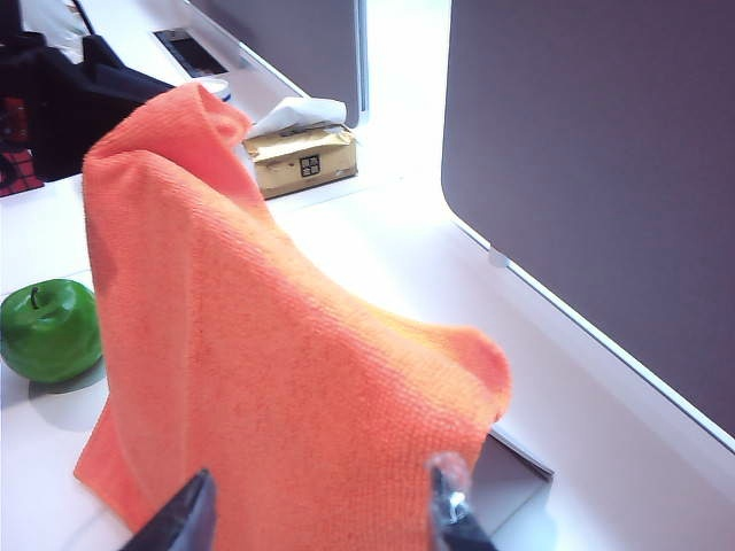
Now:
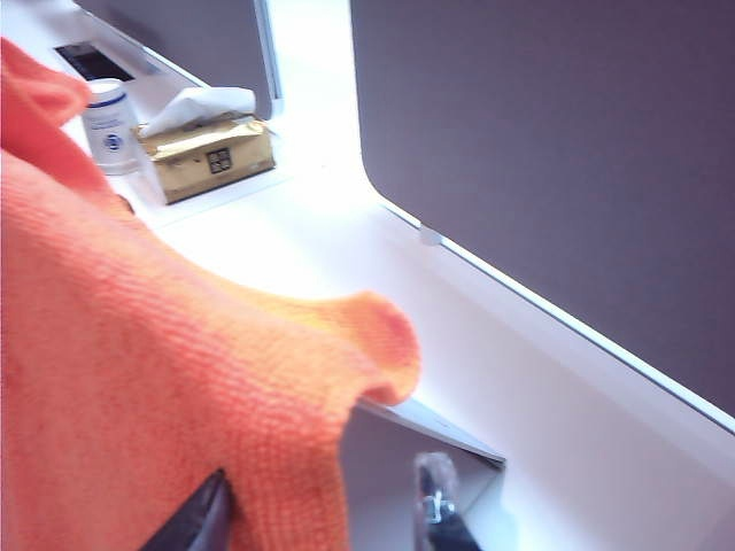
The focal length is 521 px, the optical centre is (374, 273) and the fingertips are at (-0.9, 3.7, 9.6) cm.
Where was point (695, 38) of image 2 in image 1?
out of view
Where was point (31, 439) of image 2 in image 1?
[208, 402]
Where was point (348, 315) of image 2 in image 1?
[453, 342]
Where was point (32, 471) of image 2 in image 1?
[204, 426]
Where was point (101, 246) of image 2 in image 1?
[308, 282]
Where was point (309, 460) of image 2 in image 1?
[460, 451]
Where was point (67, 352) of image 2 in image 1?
[264, 348]
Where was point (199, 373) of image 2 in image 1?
[387, 383]
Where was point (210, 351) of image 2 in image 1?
[397, 370]
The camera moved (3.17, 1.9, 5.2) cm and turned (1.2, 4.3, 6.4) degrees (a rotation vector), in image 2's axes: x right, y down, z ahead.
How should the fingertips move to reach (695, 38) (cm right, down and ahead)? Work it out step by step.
Same point in image 1: out of view, so can't triangulate
Estimated depth ≈ 23.7 cm
Right of the camera = (x - centre x) · depth / focal length = (695 - 374) · 23.7 / 521 = 14.6 cm
Down from the camera = (y - centre y) · depth / focal length = (38 - 273) · 23.7 / 521 = -10.7 cm
From the fingertips = (right, down, depth) - fingertips = (14.6, -10.7, 23.7) - (-0.9, 3.7, 9.6) = (15.5, -14.4, 14.1) cm
Between the fingers? no
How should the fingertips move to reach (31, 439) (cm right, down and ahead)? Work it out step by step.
Same point in image 1: (208, 402)
Lens distortion: small
With the camera's turn undone = (208, 402) rotated by (-1.2, -4.3, -6.4) degrees = (179, 438)
Disparity in x = 179 - 31 = 148 px
Pixels from centre = 179 - 374 = -195 px
Depth = (focal length · move right - pixels from centre · move ahead) / disparity = (521 · 3.17 - (-195) · 5.2) / 148 = (1651.57 - (-1014)) / 148 = 2665.57 / 148 = 18.0 cm
Right of the camera = (x - centre x) · depth / focal length = (31 - 374) · 18.0 / 521 = -11.9 cm
Down from the camera = (y - centre y) · depth / focal length = (439 - 273) · 18.0 / 521 = 5.7 cm
From the fingertips = (right, down, depth) - fingertips = (-11.9, 5.7, 18.0) - (-0.9, 3.7, 9.6) = (-11.0, 2.0, 8.4) cm
Between the fingers? no
